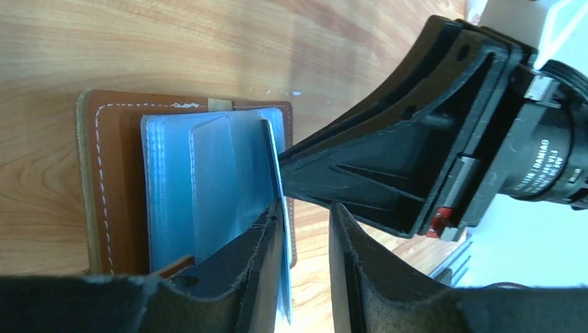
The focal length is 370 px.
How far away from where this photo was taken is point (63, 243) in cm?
13.2

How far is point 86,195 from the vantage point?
0.430 ft

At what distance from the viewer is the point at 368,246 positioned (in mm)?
97

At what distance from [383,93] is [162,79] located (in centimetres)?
10.5

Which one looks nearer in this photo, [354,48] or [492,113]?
[492,113]

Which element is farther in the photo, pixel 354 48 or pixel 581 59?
pixel 581 59

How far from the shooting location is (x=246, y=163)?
0.152 meters

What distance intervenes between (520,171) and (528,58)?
53 mm

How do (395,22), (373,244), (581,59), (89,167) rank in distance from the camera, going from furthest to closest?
(581,59), (395,22), (89,167), (373,244)

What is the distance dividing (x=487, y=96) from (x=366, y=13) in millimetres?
175

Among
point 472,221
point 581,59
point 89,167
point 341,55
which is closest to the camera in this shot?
point 89,167

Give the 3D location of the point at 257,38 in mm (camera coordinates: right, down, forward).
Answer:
(-19, -68, 200)

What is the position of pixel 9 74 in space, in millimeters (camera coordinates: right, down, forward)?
(-86, -28, 115)

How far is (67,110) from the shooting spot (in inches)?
5.09

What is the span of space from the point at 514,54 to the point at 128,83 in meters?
0.150

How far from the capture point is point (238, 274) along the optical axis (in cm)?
7.8

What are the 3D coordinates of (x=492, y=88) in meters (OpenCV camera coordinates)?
(0.081, -0.032, 0.149)

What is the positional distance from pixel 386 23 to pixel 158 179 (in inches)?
11.03

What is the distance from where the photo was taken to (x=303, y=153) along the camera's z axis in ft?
0.613

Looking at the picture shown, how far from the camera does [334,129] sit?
191mm

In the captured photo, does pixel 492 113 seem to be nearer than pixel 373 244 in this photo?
No

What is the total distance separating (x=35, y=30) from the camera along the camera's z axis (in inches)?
4.70

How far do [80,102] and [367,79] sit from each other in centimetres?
23.1
